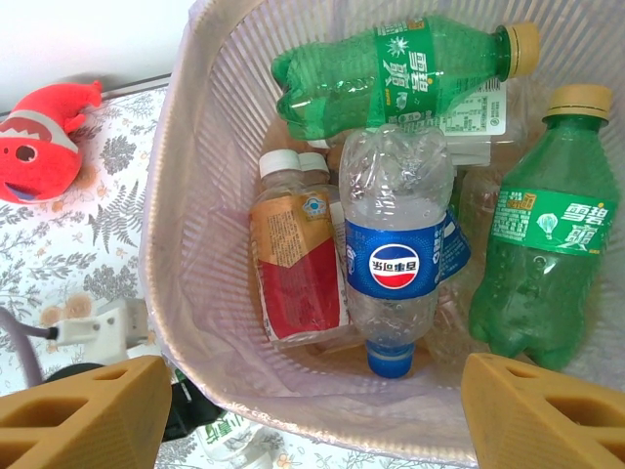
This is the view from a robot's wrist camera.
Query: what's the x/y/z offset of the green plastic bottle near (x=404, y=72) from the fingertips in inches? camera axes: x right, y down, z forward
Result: 2.1, -5.0, 5.1
